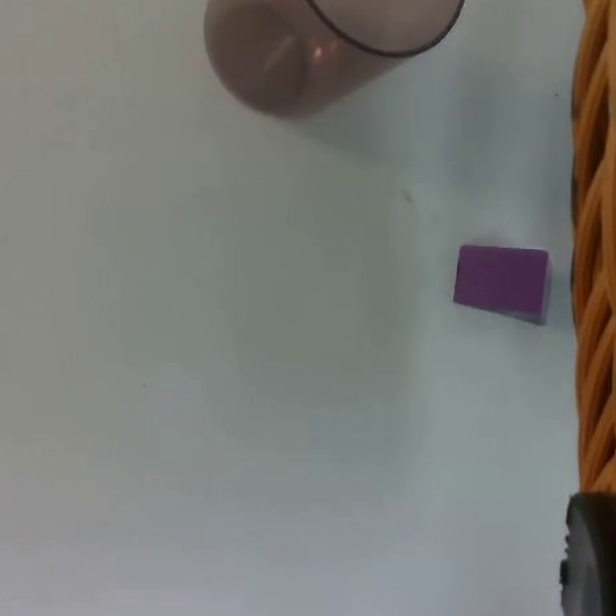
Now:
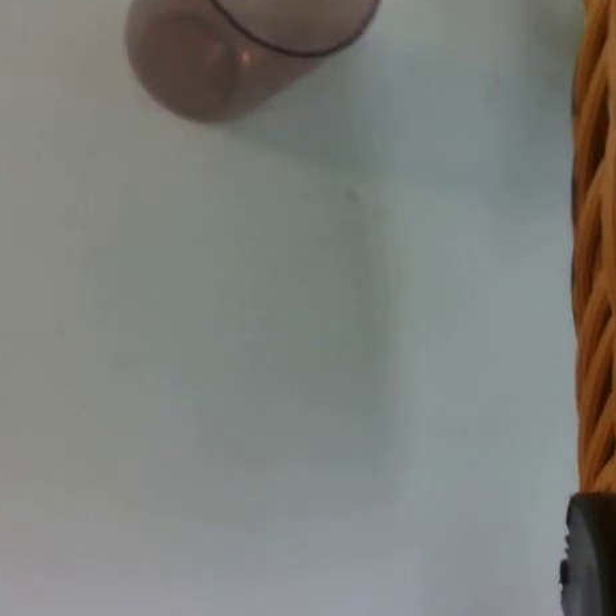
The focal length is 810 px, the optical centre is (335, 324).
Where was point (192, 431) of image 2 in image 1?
[239, 417]
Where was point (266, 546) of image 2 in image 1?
[302, 536]
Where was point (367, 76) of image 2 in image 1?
[432, 79]
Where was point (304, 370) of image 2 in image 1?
[350, 366]
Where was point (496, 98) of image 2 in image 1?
[556, 110]
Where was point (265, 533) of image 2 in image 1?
[302, 523]
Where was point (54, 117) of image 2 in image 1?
[129, 99]
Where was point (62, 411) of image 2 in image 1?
[117, 387]
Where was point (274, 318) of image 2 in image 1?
[325, 312]
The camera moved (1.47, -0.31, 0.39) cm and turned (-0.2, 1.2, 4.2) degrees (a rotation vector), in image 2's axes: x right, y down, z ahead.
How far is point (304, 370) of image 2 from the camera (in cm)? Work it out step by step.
Same point in image 1: (350, 366)
Lens distortion: small
With the camera's turn undone = (350, 366) rotated by (0.2, -1.2, -4.2) degrees = (336, 363)
Parallax in x = 336 − 304 = 32 px
Pixels from centre = 336 − 335 = 1 px
Depth = (focal length × move right − pixels from centre × move ahead) ÷ parallax = (810 × 1.47 − 1 × 0.39) ÷ 32 = (1190.7 − 0.39) ÷ 32 = 1190.31 ÷ 32 = 37.2 cm
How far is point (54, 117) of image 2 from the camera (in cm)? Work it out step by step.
Same point in image 1: (129, 99)
Lens distortion: small
With the camera's turn undone = (129, 99) rotated by (0.2, -1.2, -4.2) degrees = (94, 111)
Parallax in x = 94 − 54 = 40 px
Pixels from centre = 94 − 335 = -241 px
Depth = (focal length × move right − pixels from centre × move ahead) ÷ parallax = (810 × 1.47 − (-241) × 0.39) ÷ 40 = (1190.7 − (-93.99)) ÷ 40 = 1284.69 ÷ 40 = 32.1 cm
